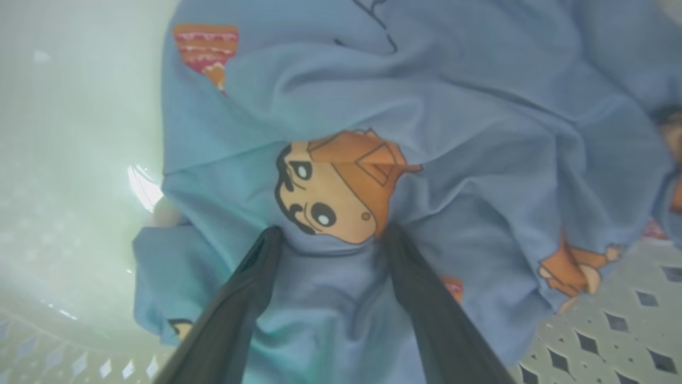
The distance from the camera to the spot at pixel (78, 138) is 90 millimeters.
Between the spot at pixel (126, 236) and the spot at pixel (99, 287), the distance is 29 millimeters.
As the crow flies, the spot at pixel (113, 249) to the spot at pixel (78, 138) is 49 millimeters.
